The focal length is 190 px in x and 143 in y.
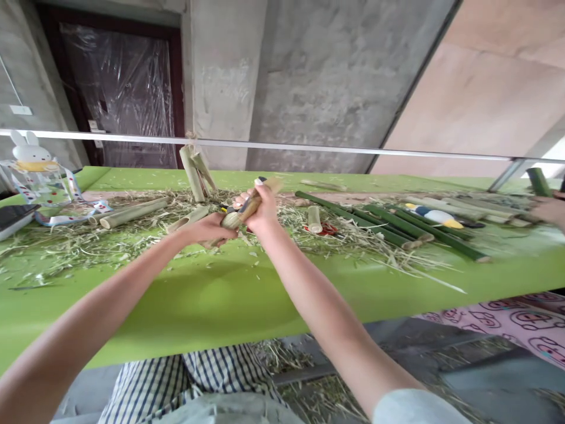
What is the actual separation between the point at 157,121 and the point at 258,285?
7.214 ft

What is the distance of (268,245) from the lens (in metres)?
0.330

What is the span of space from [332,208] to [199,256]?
0.545 m

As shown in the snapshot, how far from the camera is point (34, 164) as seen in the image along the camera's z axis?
331 mm

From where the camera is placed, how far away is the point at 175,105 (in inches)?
61.37

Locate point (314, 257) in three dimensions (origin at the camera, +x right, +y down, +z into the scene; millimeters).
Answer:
(61, 126, 421)

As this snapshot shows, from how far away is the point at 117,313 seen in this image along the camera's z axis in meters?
0.184

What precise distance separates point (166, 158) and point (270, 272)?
2169 millimetres

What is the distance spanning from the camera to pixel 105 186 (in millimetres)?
647

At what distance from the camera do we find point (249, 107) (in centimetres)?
159.5

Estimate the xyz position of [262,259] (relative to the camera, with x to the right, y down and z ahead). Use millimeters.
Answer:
(-40, 124, 369)

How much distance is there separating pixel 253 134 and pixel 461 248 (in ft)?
7.328

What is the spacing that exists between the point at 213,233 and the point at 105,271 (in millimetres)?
204

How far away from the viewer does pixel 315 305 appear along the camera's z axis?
290 mm

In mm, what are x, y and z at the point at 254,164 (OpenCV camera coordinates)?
(-360, -812, 2419)

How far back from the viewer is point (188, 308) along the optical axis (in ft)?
0.831

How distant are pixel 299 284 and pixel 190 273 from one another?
176mm

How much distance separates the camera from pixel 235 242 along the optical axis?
1.375 ft
